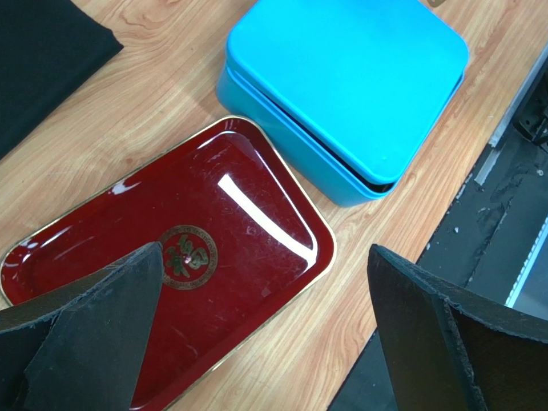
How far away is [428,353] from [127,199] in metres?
0.273

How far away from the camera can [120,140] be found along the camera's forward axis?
31.6 cm

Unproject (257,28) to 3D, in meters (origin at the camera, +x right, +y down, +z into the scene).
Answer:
(-0.014, -0.142, 0.298)

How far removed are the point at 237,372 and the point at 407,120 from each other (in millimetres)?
264

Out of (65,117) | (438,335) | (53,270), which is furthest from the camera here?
(65,117)

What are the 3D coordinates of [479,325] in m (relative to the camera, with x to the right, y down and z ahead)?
(0.040, 0.024, 0.073)

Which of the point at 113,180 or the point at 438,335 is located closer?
the point at 438,335

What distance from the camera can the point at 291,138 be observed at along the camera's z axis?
324mm

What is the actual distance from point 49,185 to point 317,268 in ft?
0.790

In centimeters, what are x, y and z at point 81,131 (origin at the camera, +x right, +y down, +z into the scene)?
(-16.2, -6.2, 30.7)

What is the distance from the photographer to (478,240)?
422 millimetres

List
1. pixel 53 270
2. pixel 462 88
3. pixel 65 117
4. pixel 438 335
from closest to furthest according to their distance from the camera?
pixel 438 335 < pixel 53 270 < pixel 65 117 < pixel 462 88

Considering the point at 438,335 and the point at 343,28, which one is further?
the point at 343,28

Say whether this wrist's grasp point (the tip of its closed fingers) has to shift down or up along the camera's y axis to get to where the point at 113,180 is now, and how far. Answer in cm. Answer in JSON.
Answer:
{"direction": "up", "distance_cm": 4.2}

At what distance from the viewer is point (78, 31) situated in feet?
1.006

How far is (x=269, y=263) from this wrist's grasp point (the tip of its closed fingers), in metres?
0.193

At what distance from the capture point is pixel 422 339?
9.7cm

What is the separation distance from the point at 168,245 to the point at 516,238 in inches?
15.59

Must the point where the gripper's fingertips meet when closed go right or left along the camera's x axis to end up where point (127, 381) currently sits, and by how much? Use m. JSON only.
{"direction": "left", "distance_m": 0.041}

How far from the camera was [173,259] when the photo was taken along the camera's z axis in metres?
0.313

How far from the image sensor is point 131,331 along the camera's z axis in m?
0.112

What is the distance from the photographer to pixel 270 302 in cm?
33.4

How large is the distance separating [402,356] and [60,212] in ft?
0.925

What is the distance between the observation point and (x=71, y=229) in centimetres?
29.2

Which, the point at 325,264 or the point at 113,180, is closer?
the point at 113,180

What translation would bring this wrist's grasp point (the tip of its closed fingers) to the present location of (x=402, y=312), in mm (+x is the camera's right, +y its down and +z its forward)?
(42, 12, -37)

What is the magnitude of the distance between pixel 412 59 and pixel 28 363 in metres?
0.360
